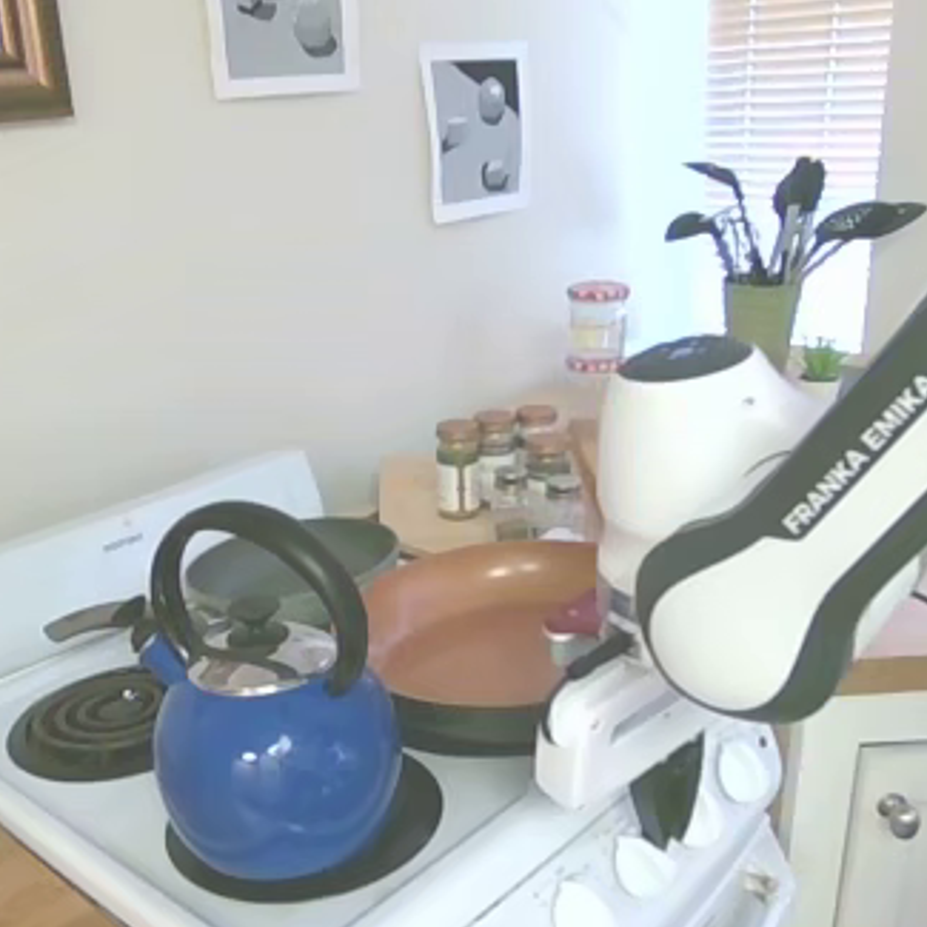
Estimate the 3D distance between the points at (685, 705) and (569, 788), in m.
0.094
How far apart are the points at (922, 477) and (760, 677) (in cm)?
11.0
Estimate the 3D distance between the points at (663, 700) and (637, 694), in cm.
3.3
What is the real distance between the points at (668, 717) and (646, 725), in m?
0.020
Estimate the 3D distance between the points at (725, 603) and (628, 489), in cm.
12.7
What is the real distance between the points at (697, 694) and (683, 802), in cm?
25.6
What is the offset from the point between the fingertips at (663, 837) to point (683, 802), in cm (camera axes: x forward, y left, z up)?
-2.5, -0.6, 2.9
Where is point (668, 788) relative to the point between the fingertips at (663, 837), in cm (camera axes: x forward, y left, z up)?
-4.3, 0.8, 4.2
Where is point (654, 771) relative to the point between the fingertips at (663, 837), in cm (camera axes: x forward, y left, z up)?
-5.7, 2.0, 5.6
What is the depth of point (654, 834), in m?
0.744
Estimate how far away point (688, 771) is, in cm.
71.7
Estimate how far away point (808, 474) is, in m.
0.435
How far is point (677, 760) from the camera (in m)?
0.703
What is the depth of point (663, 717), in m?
0.661
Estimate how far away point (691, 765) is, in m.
0.717
